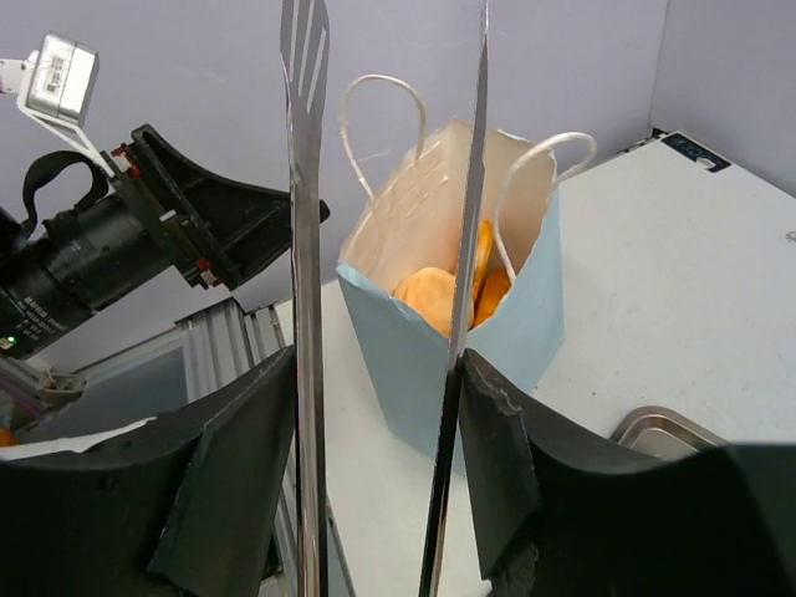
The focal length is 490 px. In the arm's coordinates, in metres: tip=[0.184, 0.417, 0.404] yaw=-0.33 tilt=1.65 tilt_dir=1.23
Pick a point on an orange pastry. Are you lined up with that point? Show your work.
Orange pastry: pixel (495, 282)
Spot straight below the gripper: below the picture
Offset right in the picture ≈ 0.052 m
Offset up in the picture ≈ 0.283 m
Picture right, in the arm's axes = (cos(yaw), sin(yaw)) = (cos(-0.33), sin(-0.33)) = (0.946, -0.324)
Picture up, in the arm's axes = (-sin(yaw), cos(yaw)) = (0.324, 0.946)
Move = offset right × picture right + offset up × picture up = 0.052 × (0.946, -0.324) + 0.283 × (0.324, 0.946) = (0.141, 0.251) m
Goal = tip + move = (0.184, 0.417) + (0.141, 0.251) = (0.325, 0.668) m
Distance to move = √(0.141² + 0.251²) = 0.288 m
Lined up (within 0.02 m)? 0.288 ≥ 0.02, so no
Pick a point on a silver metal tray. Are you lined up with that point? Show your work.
Silver metal tray: pixel (659, 432)
Spot straight below the gripper: below the picture
Offset right in the picture ≈ 0.192 m
Offset up in the picture ≈ 0.153 m
Picture right, in the arm's axes = (cos(yaw), sin(yaw)) = (cos(-0.33), sin(-0.33)) = (0.946, -0.324)
Picture up, in the arm's axes = (-sin(yaw), cos(yaw)) = (0.324, 0.946)
Move = offset right × picture right + offset up × picture up = 0.192 × (0.946, -0.324) + 0.153 × (0.324, 0.946) = (0.231, 0.083) m
Goal = tip + move = (0.184, 0.417) + (0.231, 0.083) = (0.415, 0.500) m
Distance to move = √(0.231² + 0.083²) = 0.245 m
Lined up (within 0.02 m)? 0.245 ≥ 0.02, so no
